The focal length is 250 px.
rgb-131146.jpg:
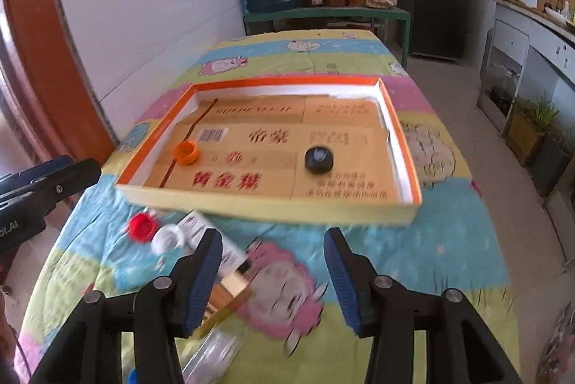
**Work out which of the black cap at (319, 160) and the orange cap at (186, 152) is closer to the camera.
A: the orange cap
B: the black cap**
B: the black cap

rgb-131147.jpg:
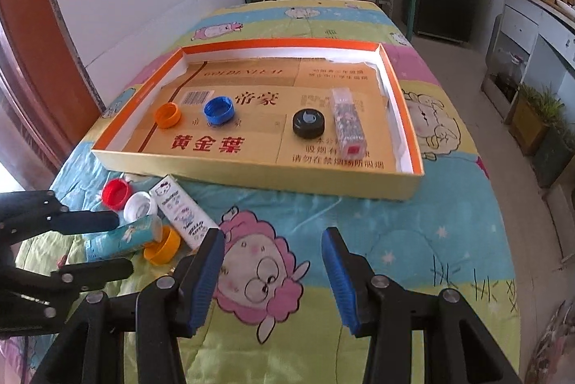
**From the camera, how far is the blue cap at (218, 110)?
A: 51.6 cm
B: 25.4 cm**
B: 25.4 cm

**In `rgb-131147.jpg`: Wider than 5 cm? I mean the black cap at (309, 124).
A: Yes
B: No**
B: No

